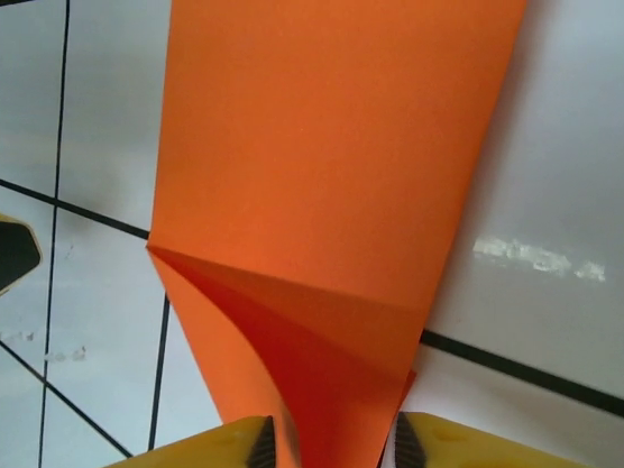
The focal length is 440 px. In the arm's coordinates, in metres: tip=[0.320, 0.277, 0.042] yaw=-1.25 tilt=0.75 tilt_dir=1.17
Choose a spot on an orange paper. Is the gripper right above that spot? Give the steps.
Orange paper: at (324, 124)
Going straight down, the gripper lands at: (399, 403)
Offset right in the image ≈ -0.019 m
Offset up in the image ≈ 0.077 m
Image right, in the arm's axes = (cos(yaw), sin(yaw)) = (cos(-1.25), sin(-1.25)) = (0.315, -0.949)
Image up, in the arm's axes = (-sin(yaw), cos(yaw)) = (0.949, 0.315)
Move = offset right * image right + offset up * image up = -0.019 * (0.315, -0.949) + 0.077 * (0.949, 0.315) = (0.067, 0.042) m
New position = tip + move = (0.320, 0.277) + (0.067, 0.042) = (0.387, 0.319) m
Length of the move = sqrt(0.067^2 + 0.042^2) = 0.079 m
Lined up (within 0.02 m)? 0.079 >= 0.02, so no
